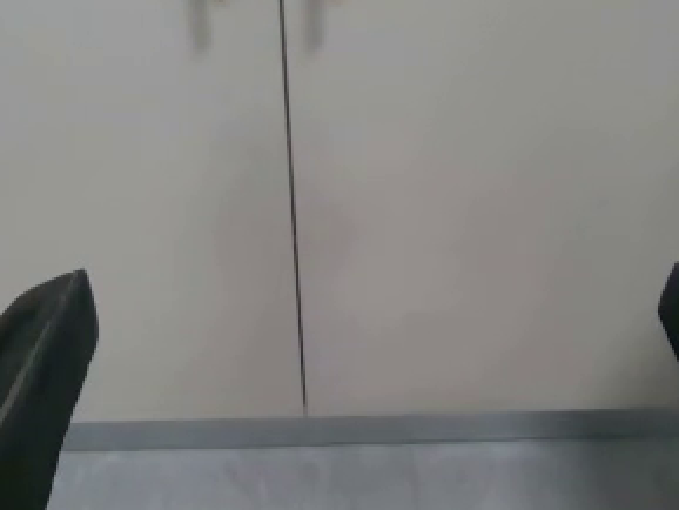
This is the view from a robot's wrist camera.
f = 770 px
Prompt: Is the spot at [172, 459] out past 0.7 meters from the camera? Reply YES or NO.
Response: YES.

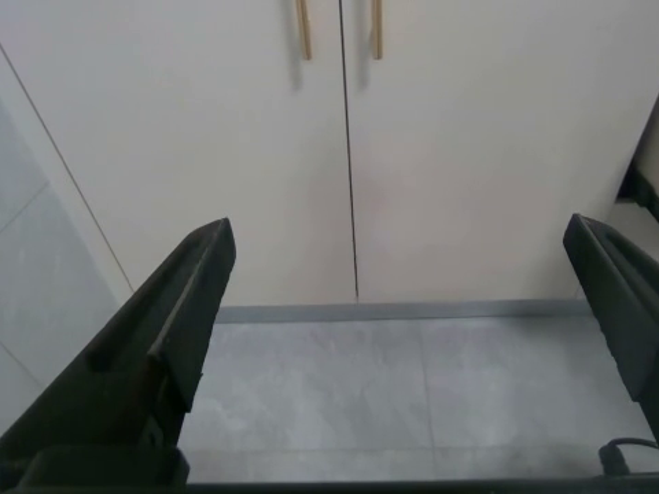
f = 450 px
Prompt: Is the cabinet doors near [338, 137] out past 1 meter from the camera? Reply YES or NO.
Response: NO.

